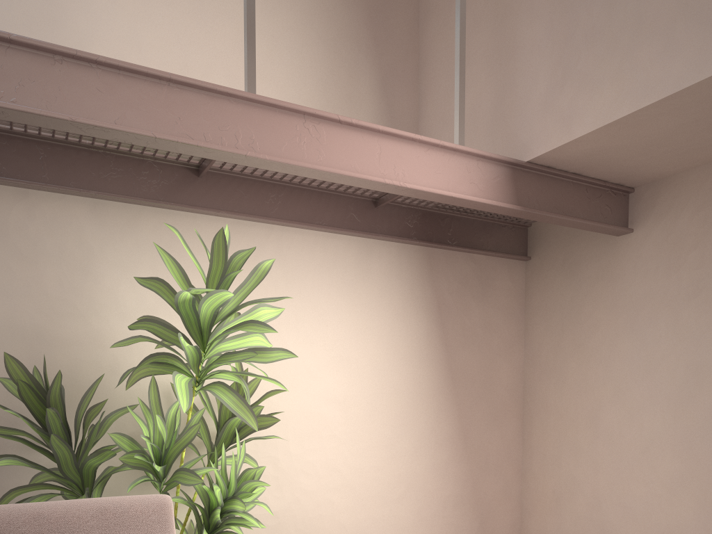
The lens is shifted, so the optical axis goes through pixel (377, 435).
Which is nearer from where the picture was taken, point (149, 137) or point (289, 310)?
point (149, 137)

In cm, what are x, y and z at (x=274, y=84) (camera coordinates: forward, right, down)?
(296, -48, -165)

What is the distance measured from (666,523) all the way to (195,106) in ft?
8.40

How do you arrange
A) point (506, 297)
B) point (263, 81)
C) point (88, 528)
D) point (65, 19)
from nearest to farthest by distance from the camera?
point (88, 528), point (65, 19), point (263, 81), point (506, 297)

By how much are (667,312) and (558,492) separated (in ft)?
3.65

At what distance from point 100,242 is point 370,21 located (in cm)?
182

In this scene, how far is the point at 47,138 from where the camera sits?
240 centimetres

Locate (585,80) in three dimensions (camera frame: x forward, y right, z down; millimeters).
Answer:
(2379, 787, -1341)

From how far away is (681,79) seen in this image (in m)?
2.04

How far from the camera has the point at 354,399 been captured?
10.3 feet

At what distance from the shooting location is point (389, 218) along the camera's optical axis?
3172mm

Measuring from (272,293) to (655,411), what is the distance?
1861 mm

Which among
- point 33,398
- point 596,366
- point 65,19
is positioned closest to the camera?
point 33,398

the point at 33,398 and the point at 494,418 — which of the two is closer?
the point at 33,398

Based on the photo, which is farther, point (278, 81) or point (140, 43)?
point (278, 81)

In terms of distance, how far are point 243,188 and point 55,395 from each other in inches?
49.9

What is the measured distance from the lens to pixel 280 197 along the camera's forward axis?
289 centimetres

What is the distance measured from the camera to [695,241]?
2.74 metres

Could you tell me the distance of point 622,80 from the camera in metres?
2.24

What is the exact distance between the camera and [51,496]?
2.12m

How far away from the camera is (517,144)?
2.71 meters

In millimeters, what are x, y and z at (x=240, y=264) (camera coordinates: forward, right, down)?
(2043, -442, -554)

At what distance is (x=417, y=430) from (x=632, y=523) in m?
1.16
